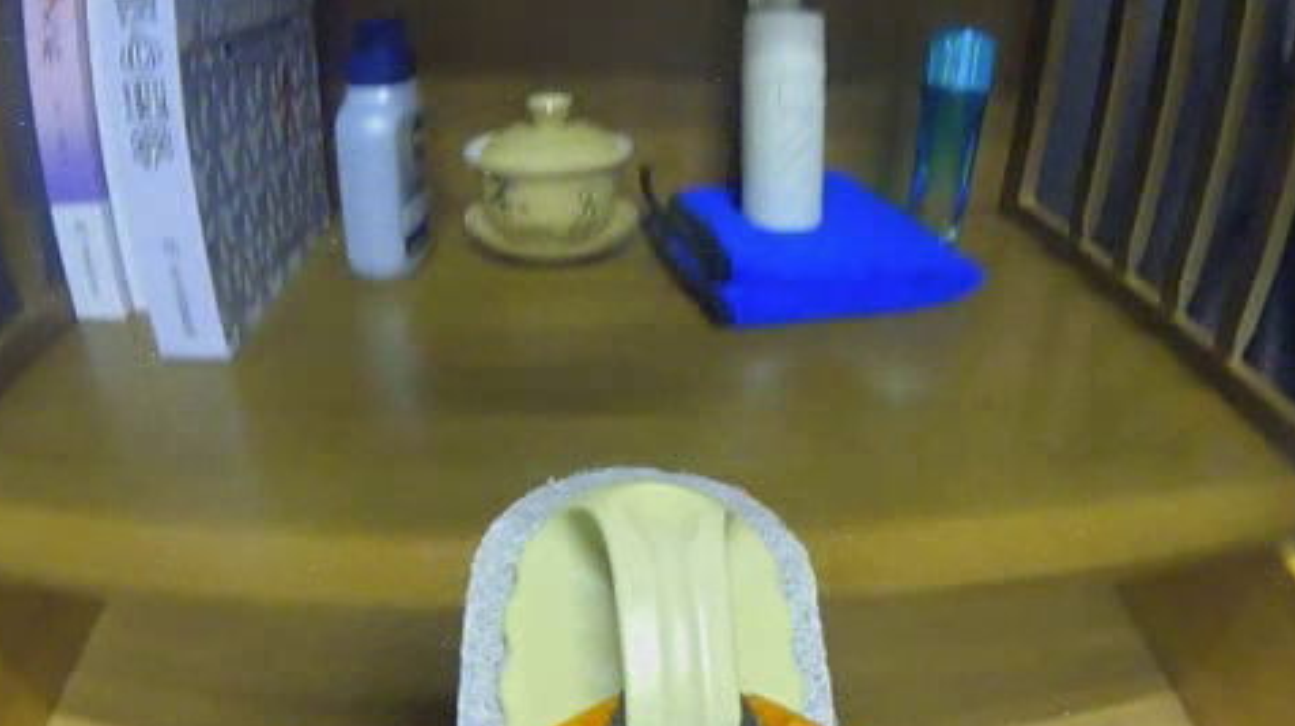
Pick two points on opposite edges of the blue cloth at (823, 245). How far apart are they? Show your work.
Real size ≈ 13.3 cm
Edge pixels: (664, 262), (930, 235)
Apparent size = sqrt((930 - 664)^2 + (262 - 235)^2) = 267 px
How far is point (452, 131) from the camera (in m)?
0.491
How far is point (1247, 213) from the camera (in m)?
0.335
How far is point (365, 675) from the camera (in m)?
0.323
